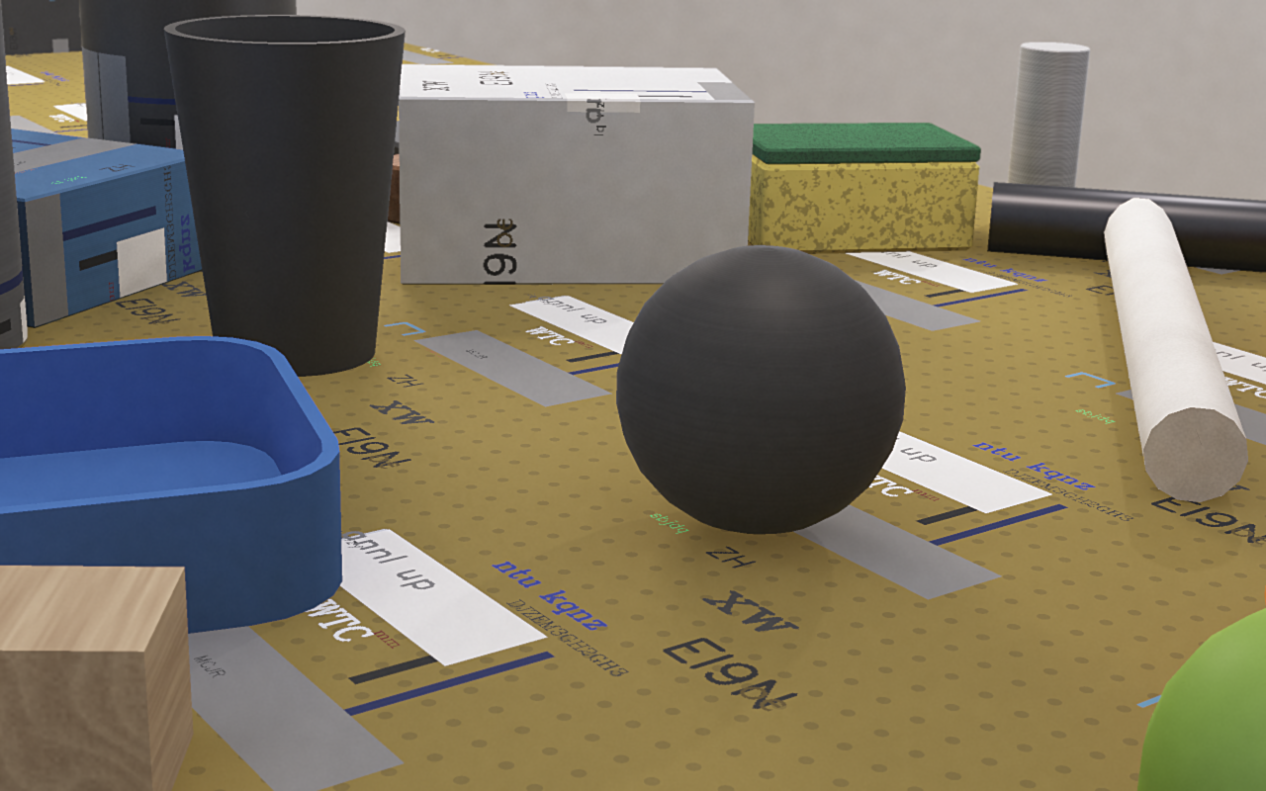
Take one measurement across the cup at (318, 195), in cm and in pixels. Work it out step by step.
Physical span ≈ 5.6 cm
Edge pixels: (190, 195), (389, 195)
Span in the image = 389 - 190 = 199 px
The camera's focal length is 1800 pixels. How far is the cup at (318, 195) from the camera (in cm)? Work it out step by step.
Depth = focal length × physical span / span in the image = 1800 × 5.6 / 199 = 50.7 cm
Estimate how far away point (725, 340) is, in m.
0.386
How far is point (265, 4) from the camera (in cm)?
66.8
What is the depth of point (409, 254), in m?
0.622
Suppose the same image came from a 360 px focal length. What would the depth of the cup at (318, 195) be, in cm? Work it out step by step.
Depth = focal length × physical span / span in the image = 360 × 5.6 / 199 = 10.1 cm
